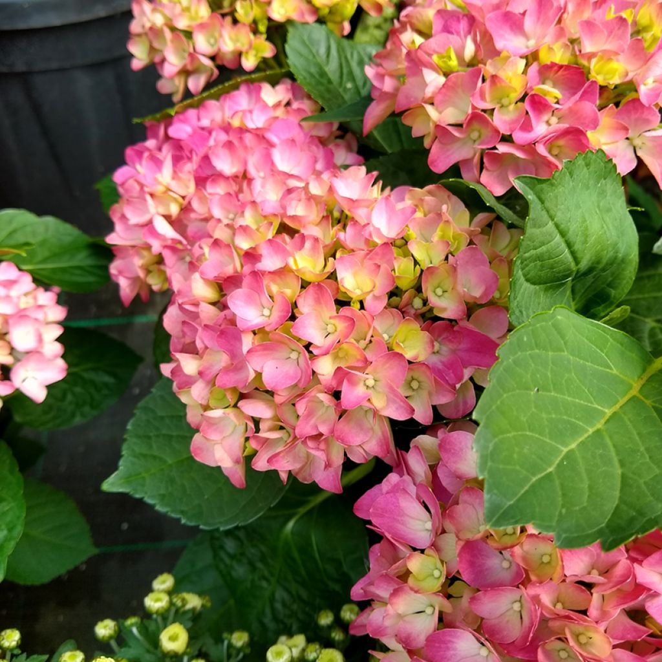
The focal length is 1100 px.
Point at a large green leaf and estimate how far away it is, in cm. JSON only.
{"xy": [282, 563], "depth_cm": 48.6}
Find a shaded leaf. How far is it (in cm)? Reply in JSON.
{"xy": [181, 472], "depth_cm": 44.6}
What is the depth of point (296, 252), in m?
0.38
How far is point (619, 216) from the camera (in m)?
0.39
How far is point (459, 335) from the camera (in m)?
0.38
